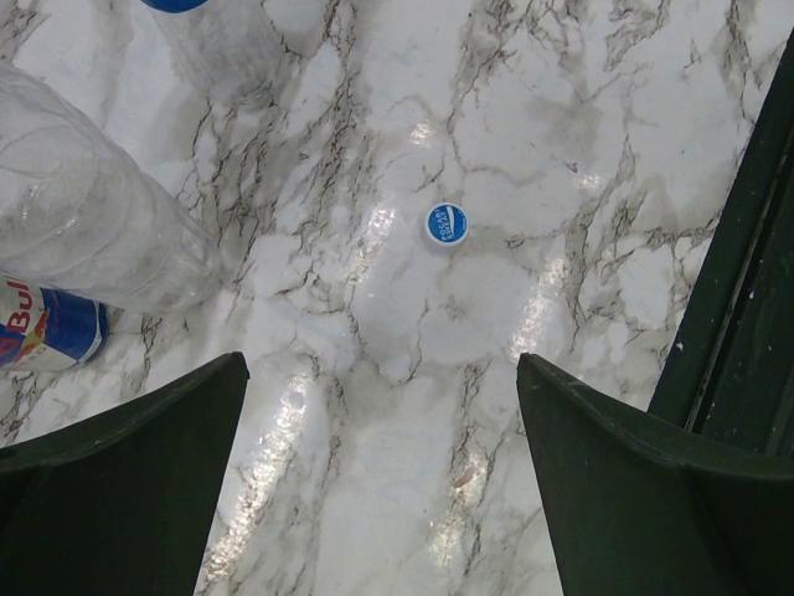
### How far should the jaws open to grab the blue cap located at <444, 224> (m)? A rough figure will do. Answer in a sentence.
The blue cap located at <444, 224> measures 0.03m across.

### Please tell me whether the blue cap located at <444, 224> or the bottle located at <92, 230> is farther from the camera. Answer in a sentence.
Comparing the bottle located at <92, 230> and the blue cap located at <444, 224>, the more distant object is the blue cap.

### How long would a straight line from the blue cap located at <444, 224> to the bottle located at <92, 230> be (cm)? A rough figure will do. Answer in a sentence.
As the crow flies, the blue cap located at <444, 224> to the bottle located at <92, 230> is 19cm.

